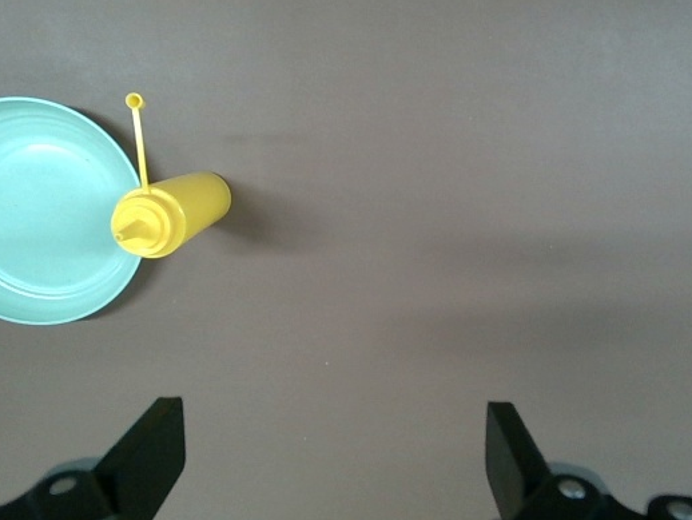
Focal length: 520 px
Relative to the fingertips, is the mint-green plate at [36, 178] or the yellow squeeze bottle nearer?
(A) the yellow squeeze bottle
(B) the mint-green plate
=> (A)
